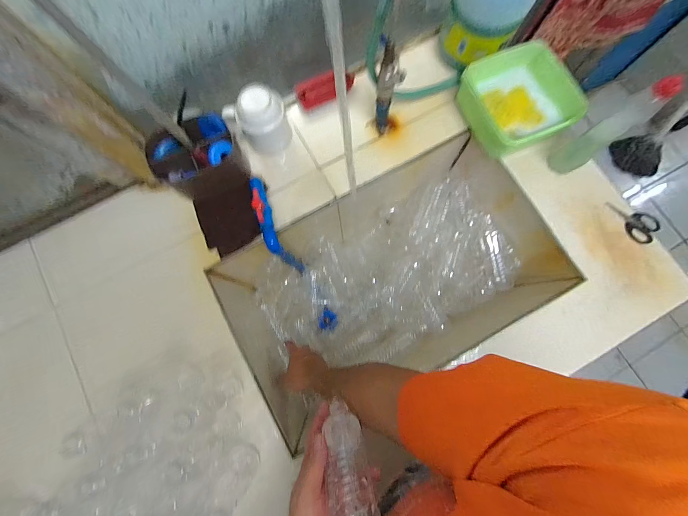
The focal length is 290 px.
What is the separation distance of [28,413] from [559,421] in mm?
1005

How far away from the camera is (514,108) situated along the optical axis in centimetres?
64.0

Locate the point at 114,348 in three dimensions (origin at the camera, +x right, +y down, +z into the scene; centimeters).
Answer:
(-45.7, 18.0, 58.5)

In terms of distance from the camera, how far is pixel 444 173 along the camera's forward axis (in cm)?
82.0

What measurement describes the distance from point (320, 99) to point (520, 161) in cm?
46.4

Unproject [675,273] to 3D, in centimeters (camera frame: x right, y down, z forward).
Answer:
(66.8, 3.1, 59.1)

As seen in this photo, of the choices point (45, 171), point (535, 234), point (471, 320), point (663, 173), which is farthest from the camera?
point (663, 173)

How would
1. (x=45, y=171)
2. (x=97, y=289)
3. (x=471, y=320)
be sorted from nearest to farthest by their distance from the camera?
(x=45, y=171) < (x=97, y=289) < (x=471, y=320)

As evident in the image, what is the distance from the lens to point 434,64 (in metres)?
0.72

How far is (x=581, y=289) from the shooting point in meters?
0.61

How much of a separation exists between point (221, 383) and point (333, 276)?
385 millimetres

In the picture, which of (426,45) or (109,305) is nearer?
(109,305)

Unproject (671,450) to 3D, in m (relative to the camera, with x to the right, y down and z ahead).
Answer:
(0.149, 0.087, 0.133)

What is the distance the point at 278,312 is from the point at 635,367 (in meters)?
1.78

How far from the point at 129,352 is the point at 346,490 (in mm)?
509

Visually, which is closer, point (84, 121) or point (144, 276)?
point (84, 121)

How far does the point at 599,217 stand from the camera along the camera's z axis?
2.014 ft

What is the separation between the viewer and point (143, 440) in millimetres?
402

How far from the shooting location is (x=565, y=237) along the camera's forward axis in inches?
24.03

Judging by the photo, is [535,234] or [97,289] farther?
[535,234]

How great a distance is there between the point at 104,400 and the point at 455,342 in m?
0.78

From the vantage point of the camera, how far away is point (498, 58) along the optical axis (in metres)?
0.63

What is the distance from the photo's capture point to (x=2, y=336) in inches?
25.30
